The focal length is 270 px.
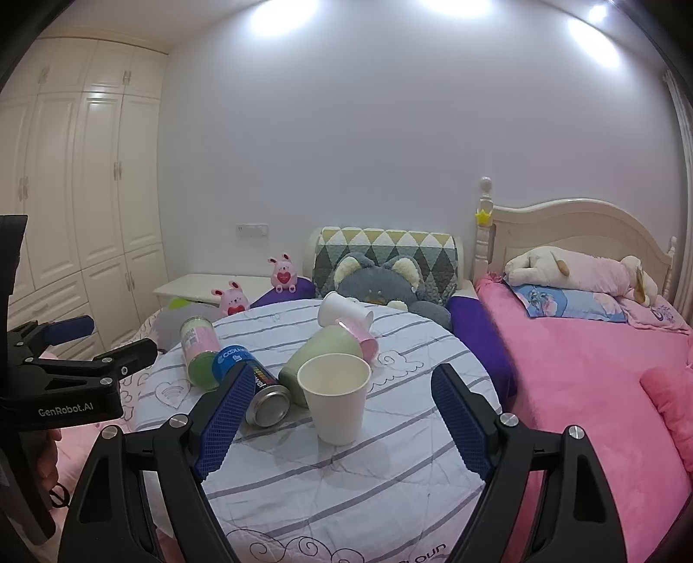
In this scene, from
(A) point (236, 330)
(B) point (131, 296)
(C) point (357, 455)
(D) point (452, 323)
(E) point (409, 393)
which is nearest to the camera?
(C) point (357, 455)

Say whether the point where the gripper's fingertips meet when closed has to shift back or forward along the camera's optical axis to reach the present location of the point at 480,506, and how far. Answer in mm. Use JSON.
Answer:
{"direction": "back", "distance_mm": 87}

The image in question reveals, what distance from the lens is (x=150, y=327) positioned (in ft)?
4.133

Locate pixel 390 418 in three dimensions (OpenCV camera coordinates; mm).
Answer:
(58, 146, 295)

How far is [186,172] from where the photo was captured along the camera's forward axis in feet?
4.806

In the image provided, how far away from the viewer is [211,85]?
118.4 cm

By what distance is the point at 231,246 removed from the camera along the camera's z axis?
1.585m

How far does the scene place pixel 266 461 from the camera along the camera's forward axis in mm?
234

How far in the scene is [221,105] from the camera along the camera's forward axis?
48.44 inches

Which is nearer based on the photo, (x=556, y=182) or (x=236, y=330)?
(x=236, y=330)

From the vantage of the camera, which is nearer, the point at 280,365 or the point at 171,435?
the point at 171,435

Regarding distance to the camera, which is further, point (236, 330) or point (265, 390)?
point (236, 330)

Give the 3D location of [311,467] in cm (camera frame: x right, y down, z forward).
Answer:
(-3.1, 17.3, 23.1)

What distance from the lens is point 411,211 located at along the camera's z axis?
1.221 m

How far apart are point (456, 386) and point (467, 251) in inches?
50.66

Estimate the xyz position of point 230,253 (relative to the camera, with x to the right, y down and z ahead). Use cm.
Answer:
(-71.8, -27.4, 160.9)

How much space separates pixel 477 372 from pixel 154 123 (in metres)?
2.395

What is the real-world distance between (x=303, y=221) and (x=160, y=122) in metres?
1.504

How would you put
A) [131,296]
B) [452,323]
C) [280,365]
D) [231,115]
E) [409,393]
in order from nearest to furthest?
[409,393], [280,365], [452,323], [231,115], [131,296]

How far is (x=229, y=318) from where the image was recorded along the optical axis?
54.4 cm

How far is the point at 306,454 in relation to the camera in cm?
24.7

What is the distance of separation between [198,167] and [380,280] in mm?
1404

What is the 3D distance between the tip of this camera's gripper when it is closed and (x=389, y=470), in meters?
0.173

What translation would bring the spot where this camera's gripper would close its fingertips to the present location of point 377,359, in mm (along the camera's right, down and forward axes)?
(55, 64, 286)

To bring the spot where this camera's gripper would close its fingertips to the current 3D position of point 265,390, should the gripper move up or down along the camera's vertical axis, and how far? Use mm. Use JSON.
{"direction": "down", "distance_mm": 65}

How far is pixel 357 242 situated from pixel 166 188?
151.6 centimetres

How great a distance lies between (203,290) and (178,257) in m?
0.620
